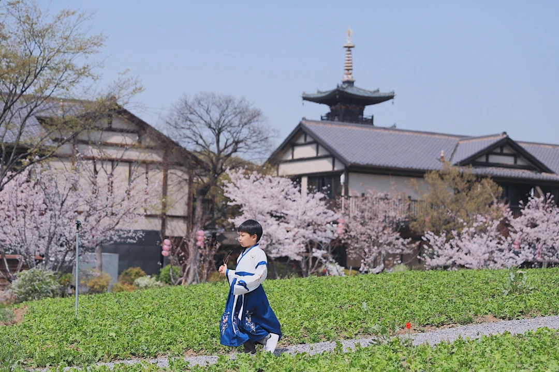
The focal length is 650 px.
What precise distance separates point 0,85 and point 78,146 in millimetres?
8745

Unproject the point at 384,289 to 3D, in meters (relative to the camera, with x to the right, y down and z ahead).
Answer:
(2.12, 2.08, 13.02)

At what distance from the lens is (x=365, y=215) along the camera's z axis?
25.0 m

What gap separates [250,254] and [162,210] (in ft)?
59.8

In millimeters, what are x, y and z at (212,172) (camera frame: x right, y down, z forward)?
(-2798, -573, 26953)

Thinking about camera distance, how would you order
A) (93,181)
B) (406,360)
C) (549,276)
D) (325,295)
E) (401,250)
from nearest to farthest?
(406,360), (325,295), (549,276), (93,181), (401,250)

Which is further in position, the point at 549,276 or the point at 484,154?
the point at 484,154

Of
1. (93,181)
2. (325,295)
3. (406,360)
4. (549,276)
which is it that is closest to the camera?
(406,360)

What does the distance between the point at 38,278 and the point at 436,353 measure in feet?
41.7

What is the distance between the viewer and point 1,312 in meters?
13.4

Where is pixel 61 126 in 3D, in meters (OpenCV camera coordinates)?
(-6.52, -1.79, 19.34)

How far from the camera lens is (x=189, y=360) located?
8.32 m

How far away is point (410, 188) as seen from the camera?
2845cm

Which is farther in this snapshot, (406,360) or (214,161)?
(214,161)

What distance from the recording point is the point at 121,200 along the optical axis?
21.5 metres

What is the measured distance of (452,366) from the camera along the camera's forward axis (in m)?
6.70

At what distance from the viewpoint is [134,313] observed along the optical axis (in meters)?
11.6

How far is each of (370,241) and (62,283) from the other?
37.0ft

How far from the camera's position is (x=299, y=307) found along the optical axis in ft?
36.9

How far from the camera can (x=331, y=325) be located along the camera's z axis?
32.0 feet

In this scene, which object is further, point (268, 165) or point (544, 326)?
point (268, 165)

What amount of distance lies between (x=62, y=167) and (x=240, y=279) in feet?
60.5

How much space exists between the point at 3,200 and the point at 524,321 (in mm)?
16996
